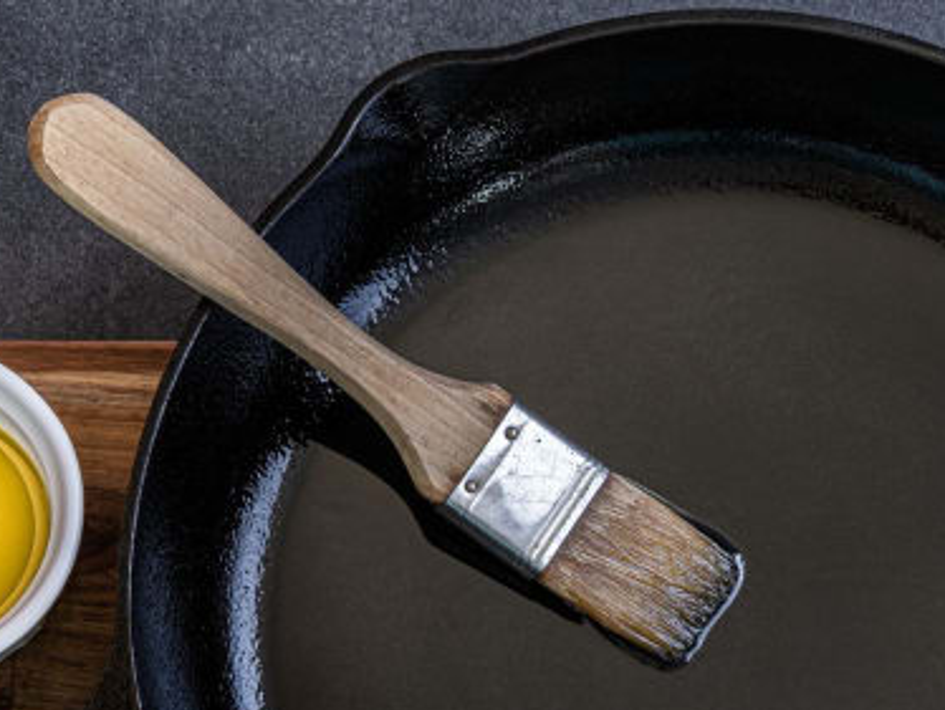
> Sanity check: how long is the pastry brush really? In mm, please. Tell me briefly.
205 mm end to end.
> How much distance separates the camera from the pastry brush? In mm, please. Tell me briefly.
It's roughly 581 mm from the lens.
